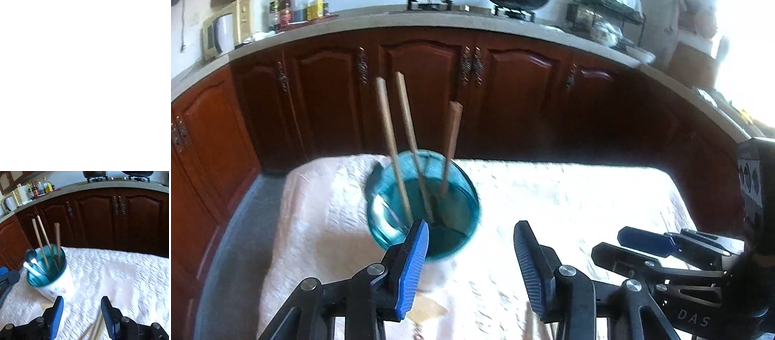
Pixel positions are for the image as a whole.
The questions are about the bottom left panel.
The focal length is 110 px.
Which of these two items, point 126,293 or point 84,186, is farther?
point 84,186

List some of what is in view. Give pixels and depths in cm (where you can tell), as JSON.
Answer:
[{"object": "teal-rimmed holder", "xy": [52, 277]}, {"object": "quilted cloth", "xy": [157, 288], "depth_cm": 25.6}]

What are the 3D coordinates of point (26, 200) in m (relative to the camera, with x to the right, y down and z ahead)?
(-0.768, -0.795, 1.172)

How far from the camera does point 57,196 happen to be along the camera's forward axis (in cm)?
80.5

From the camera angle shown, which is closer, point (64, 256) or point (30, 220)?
point (64, 256)

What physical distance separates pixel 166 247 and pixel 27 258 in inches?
40.28

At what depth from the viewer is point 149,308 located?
0.730 ft

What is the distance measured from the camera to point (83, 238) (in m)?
1.051

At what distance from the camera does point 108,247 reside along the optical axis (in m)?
1.021

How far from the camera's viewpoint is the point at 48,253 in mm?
302

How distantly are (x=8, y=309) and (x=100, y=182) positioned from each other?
3.101ft

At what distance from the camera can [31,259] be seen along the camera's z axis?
0.267m

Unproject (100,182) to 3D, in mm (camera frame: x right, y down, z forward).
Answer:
(119, -534, 638)

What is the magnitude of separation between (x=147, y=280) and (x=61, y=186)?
149.7 cm

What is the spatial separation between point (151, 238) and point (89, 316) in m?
0.833

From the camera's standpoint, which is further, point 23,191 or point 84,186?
point 23,191

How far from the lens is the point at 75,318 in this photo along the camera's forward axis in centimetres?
25.0

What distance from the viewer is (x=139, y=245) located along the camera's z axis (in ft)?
2.876
